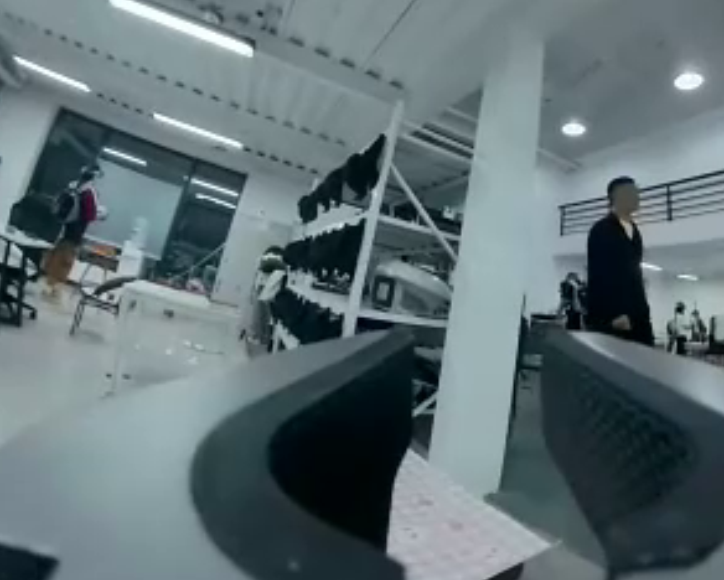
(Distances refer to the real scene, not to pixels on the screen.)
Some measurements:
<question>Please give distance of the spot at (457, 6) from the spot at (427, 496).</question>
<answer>about 2.58m</answer>
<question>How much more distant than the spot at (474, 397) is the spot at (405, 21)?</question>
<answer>about 0.58m</answer>
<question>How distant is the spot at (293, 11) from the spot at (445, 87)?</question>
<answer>about 1.38m</answer>
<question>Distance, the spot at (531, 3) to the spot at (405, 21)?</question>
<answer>about 1.04m</answer>
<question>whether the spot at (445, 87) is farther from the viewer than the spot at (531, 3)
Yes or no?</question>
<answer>yes</answer>
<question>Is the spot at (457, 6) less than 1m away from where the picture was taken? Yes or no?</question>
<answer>no</answer>
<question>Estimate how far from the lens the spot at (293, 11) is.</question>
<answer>about 2.44m</answer>
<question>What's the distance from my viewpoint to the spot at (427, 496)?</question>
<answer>about 0.90m</answer>
